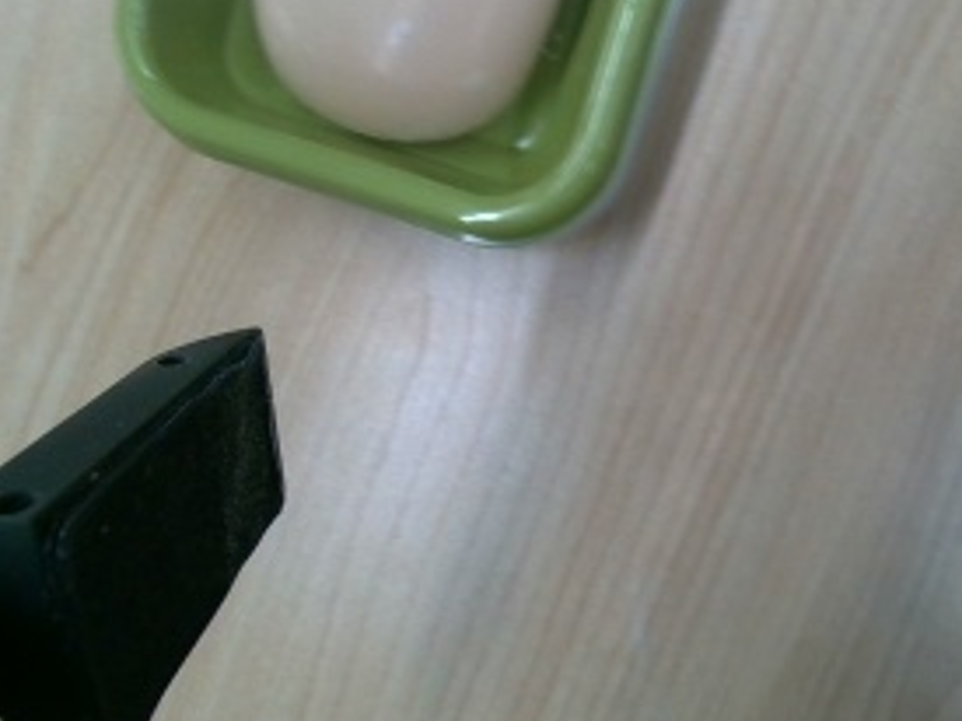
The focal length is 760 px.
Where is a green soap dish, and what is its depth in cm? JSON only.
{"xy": [494, 187], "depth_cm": 13.1}
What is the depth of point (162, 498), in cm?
6.8
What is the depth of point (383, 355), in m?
0.168
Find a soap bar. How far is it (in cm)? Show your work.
Pixel: (407, 8)
Endpoints: (260, 31), (547, 31)
Size in the image = 547 − 260 = 287 px
Real size ≈ 5.1 cm
Distance from the camera = focal length × real size / size in the image = 760 × 5.1 / 287 = 13.5 cm
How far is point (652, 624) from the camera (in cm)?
16.6
